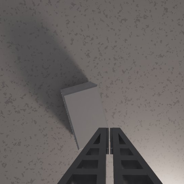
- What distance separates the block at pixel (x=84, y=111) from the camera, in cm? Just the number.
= 17.4
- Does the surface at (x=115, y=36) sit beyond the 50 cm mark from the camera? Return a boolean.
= false
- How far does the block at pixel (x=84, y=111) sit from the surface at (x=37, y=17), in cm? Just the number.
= 9.9
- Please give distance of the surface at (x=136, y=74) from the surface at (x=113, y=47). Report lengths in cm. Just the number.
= 3.8
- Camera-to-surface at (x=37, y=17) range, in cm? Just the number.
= 19.3
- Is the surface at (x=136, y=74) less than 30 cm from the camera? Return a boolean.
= true
